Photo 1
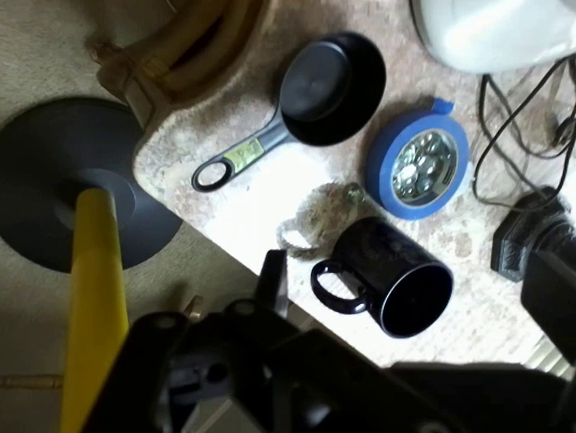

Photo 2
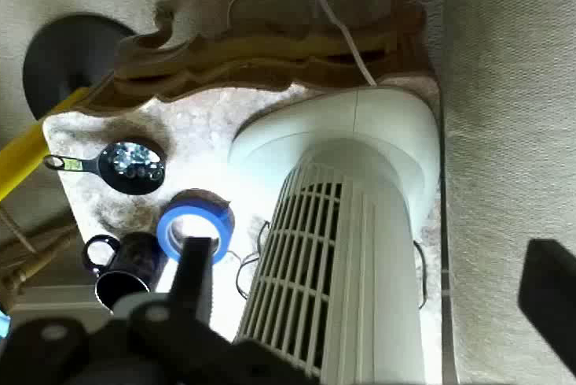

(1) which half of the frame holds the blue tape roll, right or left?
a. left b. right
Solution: a
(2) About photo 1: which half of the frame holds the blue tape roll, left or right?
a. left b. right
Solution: b
